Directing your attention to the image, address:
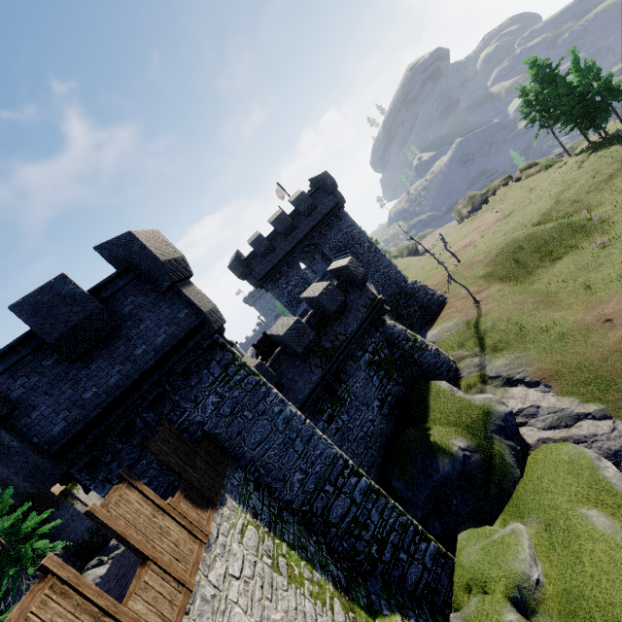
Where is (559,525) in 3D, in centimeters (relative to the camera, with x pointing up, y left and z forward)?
(-654, -758, 949)

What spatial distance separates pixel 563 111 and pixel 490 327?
34870 mm

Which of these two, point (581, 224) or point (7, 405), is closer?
point (7, 405)

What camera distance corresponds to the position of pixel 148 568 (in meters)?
4.94

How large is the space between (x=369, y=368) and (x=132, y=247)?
13905 mm

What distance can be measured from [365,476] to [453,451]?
18.0ft

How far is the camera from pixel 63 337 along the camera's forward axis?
743cm

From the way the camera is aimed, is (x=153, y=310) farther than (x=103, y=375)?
Yes

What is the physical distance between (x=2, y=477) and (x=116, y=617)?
98.9ft

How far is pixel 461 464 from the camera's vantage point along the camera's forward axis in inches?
547

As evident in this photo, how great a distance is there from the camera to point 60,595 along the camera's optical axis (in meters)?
3.90

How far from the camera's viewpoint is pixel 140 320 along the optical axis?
868 cm

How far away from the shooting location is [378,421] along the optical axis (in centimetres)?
1775

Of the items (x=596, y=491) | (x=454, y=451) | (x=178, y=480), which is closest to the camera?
(x=178, y=480)

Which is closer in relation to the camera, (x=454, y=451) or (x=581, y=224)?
(x=454, y=451)

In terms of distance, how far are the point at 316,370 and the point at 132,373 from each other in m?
9.62

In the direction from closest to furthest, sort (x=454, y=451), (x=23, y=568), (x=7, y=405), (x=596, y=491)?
(x=7, y=405), (x=596, y=491), (x=454, y=451), (x=23, y=568)

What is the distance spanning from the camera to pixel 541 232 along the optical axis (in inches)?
1016

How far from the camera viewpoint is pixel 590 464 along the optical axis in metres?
10.8

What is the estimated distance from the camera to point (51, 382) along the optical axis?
7.49 meters

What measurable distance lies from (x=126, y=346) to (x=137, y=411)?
5.93 ft

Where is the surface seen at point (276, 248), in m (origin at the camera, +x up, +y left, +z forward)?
(5.40, 2.97, 26.80)

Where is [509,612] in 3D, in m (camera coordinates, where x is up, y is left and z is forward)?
(-8.10, -5.34, 8.35)
